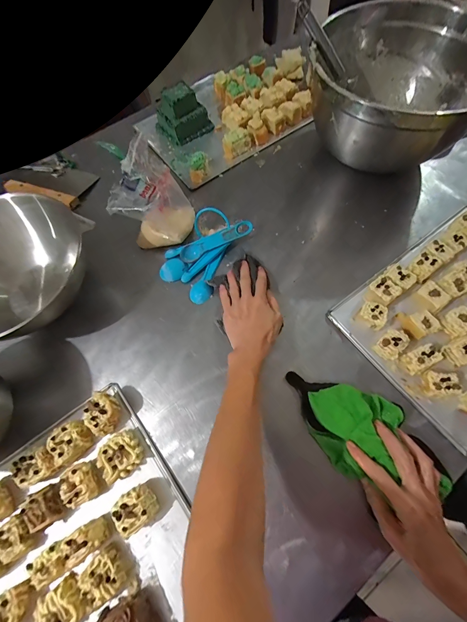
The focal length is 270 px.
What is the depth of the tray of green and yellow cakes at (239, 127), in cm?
59.8
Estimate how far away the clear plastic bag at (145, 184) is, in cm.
45.5
